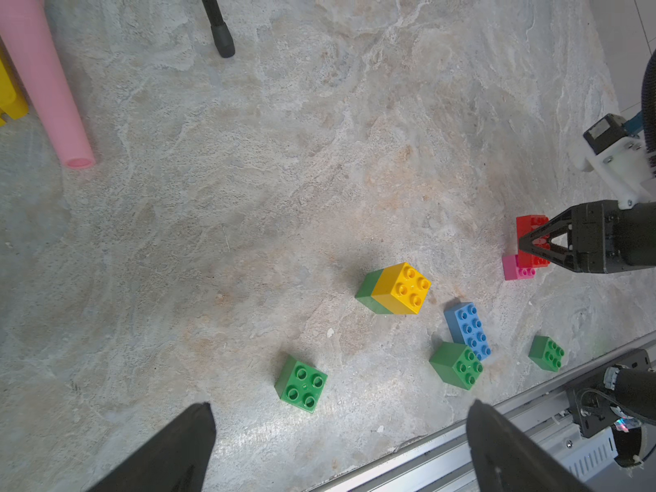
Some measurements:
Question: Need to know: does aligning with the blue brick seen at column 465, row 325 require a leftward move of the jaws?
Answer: No.

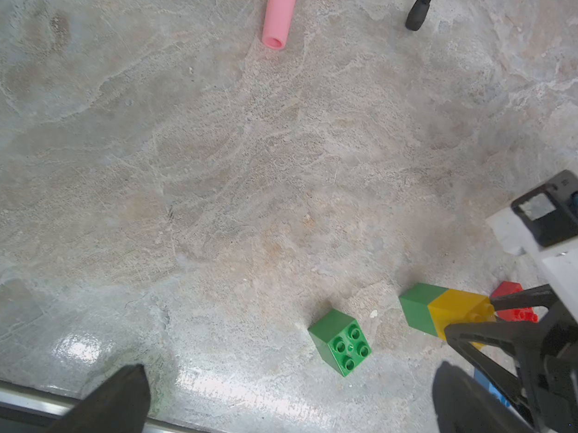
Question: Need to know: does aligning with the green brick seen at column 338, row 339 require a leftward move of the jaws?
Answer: No.

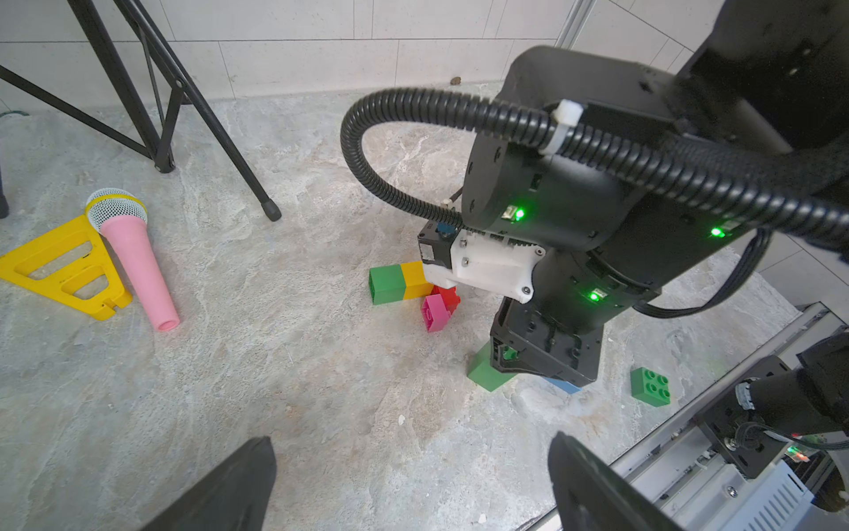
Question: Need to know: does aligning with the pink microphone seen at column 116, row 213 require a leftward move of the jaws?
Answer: Yes.

